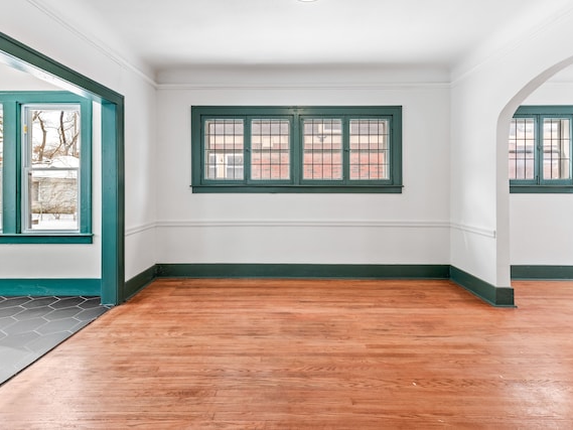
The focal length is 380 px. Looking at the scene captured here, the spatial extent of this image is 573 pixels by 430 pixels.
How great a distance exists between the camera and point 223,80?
519 cm

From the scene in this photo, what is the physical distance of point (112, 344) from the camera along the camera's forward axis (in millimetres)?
3035

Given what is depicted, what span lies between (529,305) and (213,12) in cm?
440

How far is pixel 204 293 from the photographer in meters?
4.57

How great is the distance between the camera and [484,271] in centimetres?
431

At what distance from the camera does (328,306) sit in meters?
4.06

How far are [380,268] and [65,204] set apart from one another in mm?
4147

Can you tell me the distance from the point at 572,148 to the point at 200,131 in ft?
16.8

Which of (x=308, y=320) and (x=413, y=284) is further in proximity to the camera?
(x=413, y=284)

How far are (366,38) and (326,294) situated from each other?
2926 millimetres

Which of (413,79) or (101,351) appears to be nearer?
(101,351)

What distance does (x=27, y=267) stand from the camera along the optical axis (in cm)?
447

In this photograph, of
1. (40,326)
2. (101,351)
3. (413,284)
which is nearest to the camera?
(101,351)

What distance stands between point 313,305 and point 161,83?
365cm

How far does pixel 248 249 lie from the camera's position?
210 inches

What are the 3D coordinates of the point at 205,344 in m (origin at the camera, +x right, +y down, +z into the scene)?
(-0.65, 1.05, 3.03)

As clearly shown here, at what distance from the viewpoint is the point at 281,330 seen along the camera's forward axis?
335cm

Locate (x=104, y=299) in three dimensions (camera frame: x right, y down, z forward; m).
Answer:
(-1.98, 0.92, 4.10)

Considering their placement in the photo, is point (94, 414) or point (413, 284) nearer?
point (94, 414)

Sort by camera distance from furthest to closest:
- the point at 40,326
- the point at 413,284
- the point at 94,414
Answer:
the point at 413,284, the point at 40,326, the point at 94,414

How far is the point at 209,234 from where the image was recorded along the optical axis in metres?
5.34

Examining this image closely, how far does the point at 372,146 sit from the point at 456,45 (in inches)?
62.6

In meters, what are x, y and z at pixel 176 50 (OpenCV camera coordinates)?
(-1.29, -1.93, 4.43)
